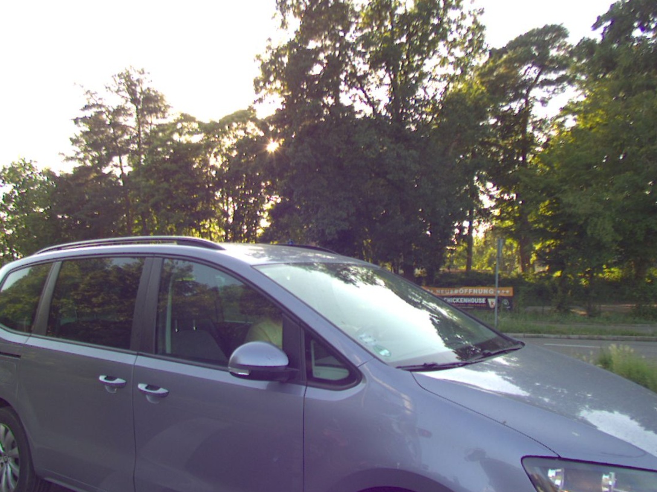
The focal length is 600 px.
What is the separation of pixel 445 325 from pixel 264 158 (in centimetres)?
2344

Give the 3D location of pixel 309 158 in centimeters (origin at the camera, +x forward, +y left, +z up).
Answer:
(2391, 76, 331)

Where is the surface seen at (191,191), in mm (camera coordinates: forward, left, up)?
(51340, 11810, 4554)

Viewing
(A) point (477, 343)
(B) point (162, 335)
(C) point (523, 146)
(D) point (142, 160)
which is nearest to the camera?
(A) point (477, 343)

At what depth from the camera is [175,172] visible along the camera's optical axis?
50.2 m

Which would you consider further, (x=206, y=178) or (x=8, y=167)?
(x=8, y=167)

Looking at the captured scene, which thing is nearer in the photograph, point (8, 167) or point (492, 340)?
point (492, 340)

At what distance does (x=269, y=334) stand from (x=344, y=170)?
71.4 feet

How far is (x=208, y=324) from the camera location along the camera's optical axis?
13.7 ft

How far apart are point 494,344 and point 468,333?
226 mm

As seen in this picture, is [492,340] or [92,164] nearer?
[492,340]

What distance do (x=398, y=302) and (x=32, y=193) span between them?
2674 inches

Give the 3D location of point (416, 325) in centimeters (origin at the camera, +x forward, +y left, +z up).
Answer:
(359, -51, -46)

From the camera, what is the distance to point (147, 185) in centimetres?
5126

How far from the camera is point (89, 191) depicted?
56296 mm

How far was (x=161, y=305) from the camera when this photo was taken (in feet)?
12.1

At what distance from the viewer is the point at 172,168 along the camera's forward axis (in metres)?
49.7

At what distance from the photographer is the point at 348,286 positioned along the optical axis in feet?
13.0

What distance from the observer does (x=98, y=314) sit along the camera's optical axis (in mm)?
3290

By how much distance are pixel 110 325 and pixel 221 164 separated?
188 ft

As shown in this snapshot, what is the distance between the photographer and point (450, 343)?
11.2 feet

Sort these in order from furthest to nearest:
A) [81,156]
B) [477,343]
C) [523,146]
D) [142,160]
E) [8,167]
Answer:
[8,167] → [81,156] → [142,160] → [523,146] → [477,343]

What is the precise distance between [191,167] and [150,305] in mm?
50554
